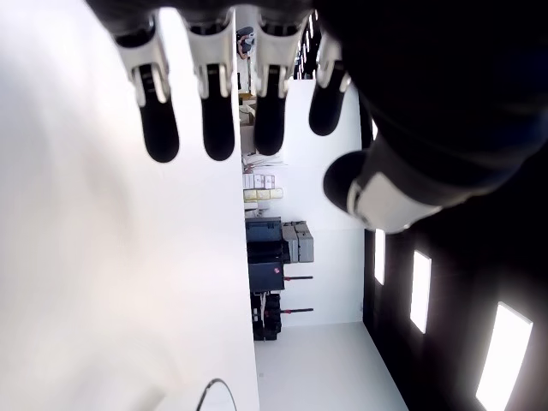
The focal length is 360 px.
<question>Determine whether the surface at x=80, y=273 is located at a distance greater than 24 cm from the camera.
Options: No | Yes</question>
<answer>No</answer>
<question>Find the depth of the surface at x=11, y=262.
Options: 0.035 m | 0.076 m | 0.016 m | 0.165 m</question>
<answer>0.076 m</answer>
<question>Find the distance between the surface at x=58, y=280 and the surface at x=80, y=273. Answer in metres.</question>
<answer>0.014 m.</answer>
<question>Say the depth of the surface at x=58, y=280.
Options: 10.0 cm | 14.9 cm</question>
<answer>10.0 cm</answer>
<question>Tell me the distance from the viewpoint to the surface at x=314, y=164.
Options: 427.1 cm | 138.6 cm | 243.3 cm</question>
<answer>427.1 cm</answer>
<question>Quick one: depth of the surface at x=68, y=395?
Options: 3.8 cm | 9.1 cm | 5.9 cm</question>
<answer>9.1 cm</answer>
